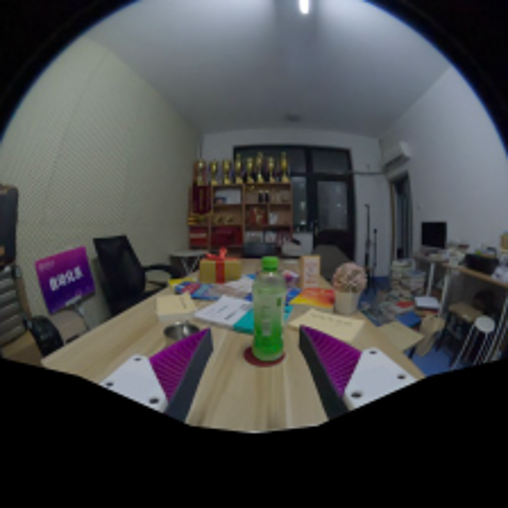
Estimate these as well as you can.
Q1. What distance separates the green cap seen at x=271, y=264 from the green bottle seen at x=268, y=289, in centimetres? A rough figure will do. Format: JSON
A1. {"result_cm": 4}

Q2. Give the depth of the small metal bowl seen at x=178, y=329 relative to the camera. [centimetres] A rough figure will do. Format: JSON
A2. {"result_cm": 39}

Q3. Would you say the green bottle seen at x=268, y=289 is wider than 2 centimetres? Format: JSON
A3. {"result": true}

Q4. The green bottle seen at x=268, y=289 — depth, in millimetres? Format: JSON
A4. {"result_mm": 328}

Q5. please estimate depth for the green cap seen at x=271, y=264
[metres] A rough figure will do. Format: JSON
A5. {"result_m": 0.34}

